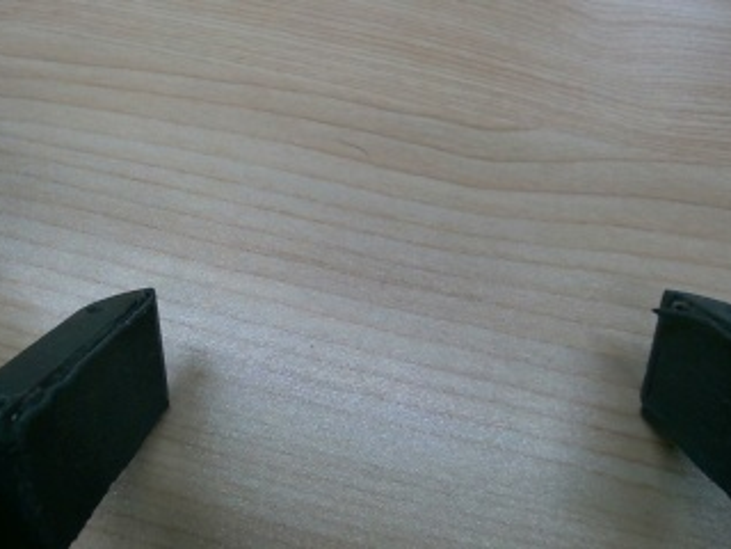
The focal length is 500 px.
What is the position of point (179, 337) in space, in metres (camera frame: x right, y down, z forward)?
(-0.038, 0.013, 0.101)

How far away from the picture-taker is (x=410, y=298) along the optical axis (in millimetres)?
106

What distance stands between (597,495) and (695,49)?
126mm

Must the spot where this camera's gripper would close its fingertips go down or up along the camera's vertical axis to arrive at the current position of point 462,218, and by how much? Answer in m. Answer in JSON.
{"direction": "up", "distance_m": 0.019}

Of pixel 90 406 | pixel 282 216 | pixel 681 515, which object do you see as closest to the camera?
pixel 90 406

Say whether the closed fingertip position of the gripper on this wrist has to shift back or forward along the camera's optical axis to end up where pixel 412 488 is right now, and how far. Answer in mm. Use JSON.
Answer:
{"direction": "back", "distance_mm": 23}

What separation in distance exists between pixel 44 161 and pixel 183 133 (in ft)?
0.114

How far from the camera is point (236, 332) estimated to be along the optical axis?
102mm

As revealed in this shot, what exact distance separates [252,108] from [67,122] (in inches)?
1.90

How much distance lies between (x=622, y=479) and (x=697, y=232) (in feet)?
0.196

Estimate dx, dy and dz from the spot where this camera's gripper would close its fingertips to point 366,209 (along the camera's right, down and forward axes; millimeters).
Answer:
(-7, -22, 3)

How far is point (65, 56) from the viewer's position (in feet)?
0.454

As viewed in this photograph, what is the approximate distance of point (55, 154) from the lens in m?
0.123

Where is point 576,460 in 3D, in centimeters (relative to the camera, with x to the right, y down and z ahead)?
(3.9, 3.4, 9.1)

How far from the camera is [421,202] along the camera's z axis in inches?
4.58

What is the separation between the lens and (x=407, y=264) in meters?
0.109

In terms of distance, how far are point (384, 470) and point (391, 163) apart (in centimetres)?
7.0

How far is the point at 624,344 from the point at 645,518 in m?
0.032

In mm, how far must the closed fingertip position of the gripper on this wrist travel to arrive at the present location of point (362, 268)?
12

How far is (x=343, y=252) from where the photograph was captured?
0.111 meters

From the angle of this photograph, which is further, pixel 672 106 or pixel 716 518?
pixel 672 106

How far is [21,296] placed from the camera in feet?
0.346

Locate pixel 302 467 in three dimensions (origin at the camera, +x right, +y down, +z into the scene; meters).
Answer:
(-0.011, 0.035, 0.091)

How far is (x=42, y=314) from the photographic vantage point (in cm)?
10.4

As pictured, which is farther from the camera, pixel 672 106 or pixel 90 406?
pixel 672 106

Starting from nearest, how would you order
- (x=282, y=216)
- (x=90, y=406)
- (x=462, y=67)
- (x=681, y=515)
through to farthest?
(x=90, y=406) → (x=681, y=515) → (x=282, y=216) → (x=462, y=67)

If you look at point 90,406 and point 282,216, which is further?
point 282,216
